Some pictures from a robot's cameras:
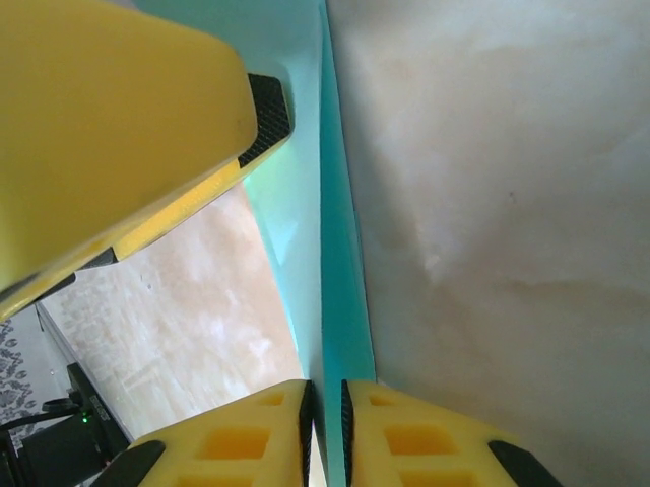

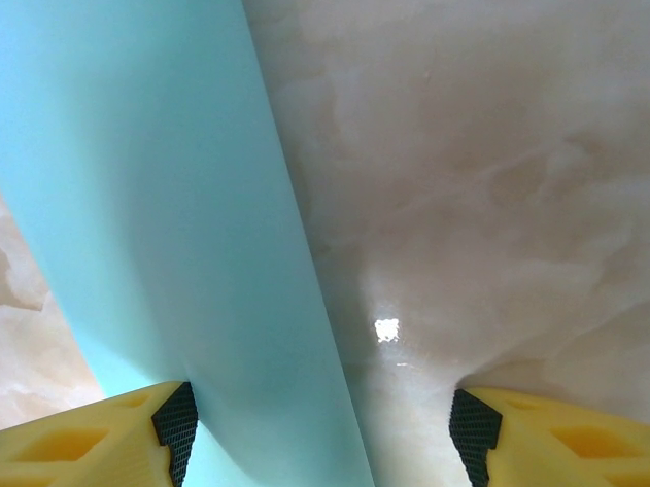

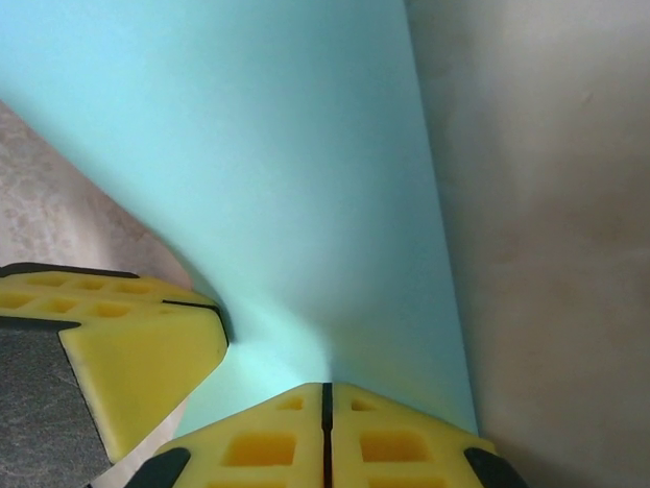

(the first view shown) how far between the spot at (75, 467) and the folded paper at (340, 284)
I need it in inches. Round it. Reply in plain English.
Best guess: 16 inches.
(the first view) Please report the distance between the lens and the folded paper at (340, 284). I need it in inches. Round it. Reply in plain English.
I'd say 4 inches.
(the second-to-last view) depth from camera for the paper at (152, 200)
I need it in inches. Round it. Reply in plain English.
The paper at (152, 200) sits about 3 inches away.
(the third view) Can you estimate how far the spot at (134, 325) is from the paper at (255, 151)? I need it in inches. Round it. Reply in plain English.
The distance is about 2 inches.
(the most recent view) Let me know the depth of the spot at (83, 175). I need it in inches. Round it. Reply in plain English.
About 7 inches from the camera.
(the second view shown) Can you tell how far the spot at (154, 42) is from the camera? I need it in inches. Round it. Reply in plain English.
I'd say 3 inches.
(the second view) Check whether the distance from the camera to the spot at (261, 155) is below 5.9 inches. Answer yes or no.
yes
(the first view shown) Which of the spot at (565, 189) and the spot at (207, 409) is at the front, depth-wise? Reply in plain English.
The spot at (565, 189) is closest.
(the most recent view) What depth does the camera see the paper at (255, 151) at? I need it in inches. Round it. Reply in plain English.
4 inches, roughly.
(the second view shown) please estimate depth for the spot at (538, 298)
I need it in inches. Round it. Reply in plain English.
It's roughly 3 inches from the lens.
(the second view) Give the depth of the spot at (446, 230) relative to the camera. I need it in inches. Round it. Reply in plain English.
It's roughly 3 inches from the lens.
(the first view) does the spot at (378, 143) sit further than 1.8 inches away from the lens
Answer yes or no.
yes
